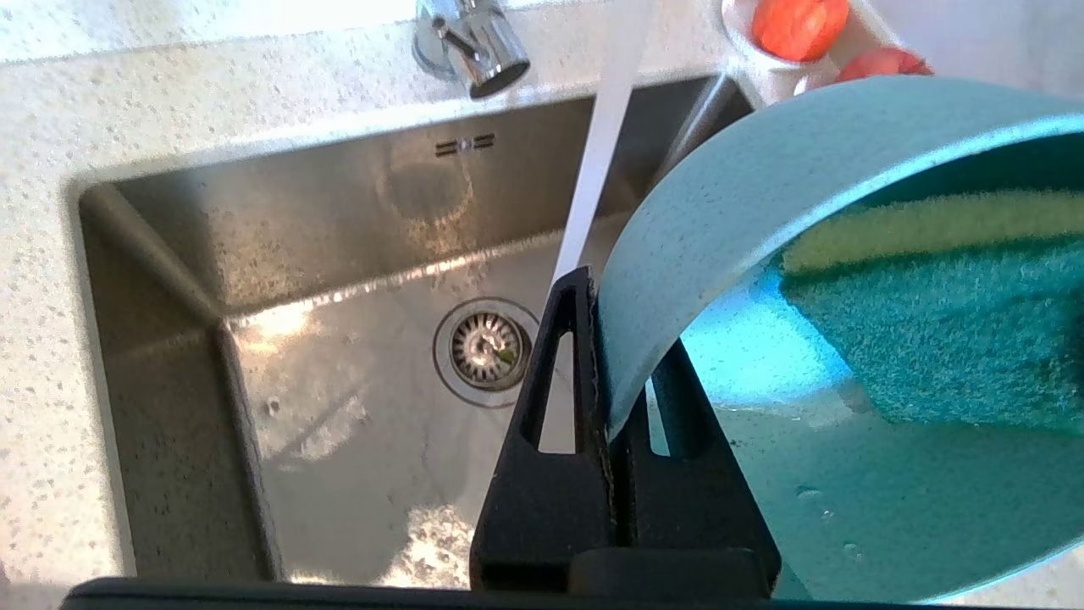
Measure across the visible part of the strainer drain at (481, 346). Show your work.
Actual size: about 10.6 cm
Opposite edges: (466, 400), (496, 298)
Size in pixels = sqrt((496 - 466)^2 + (400 - 298)^2) = 106 px
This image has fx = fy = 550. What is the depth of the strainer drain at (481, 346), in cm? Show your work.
Depth = focal length * actual size / size in pixels = 550 * 10.6 / 106 = 55.0 cm
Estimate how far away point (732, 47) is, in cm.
48.3
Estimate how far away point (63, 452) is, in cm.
25.9
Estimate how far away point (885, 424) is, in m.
0.170
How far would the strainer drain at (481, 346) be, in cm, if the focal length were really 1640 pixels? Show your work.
Depth = focal length * actual size / size in pixels = 1640 * 10.6 / 106 = 164.0 cm
